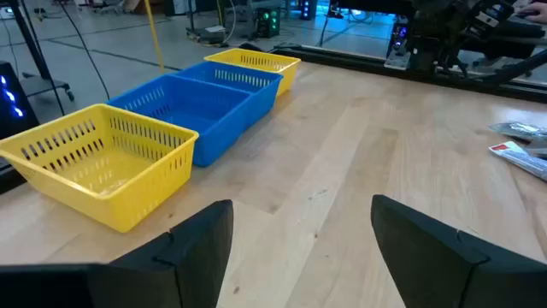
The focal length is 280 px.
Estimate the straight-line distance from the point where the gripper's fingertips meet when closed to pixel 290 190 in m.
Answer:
0.197

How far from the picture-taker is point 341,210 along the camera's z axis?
28.2 cm

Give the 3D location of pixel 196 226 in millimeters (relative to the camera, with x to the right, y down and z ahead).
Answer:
(-22, 20, 78)

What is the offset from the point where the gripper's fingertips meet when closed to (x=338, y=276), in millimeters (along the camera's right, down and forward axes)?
(40, 77, 111)

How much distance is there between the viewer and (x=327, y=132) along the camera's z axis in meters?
0.417

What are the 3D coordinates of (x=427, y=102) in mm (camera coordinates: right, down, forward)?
(294, -105, 533)

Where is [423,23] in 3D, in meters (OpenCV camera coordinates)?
(0.312, -0.281, 0.579)

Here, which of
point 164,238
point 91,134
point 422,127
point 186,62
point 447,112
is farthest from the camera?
point 186,62

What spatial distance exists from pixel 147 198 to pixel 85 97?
9.352ft

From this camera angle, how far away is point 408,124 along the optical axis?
449 millimetres

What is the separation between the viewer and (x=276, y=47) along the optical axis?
0.771 meters

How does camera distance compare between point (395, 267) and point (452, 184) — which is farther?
point (452, 184)

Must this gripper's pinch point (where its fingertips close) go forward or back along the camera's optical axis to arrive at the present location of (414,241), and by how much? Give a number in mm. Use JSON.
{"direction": "back", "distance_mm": 32}

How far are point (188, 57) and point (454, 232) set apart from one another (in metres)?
3.997

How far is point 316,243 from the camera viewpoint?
0.810 feet

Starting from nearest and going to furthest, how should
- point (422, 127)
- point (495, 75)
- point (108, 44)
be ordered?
point (422, 127) → point (495, 75) → point (108, 44)

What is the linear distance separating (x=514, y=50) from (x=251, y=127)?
935mm

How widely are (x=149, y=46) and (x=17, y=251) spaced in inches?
176.43

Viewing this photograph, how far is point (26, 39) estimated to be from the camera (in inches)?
89.43

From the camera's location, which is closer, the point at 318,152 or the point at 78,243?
the point at 78,243

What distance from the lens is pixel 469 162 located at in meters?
0.365

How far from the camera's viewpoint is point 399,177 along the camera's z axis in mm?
332

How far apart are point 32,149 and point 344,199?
0.322 m

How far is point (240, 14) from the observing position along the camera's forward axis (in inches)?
179.51

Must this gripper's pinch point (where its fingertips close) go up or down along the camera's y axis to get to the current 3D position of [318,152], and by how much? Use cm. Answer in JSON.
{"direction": "up", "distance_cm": 2.4}

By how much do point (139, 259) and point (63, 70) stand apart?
3918mm

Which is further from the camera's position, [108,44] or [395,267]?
[108,44]
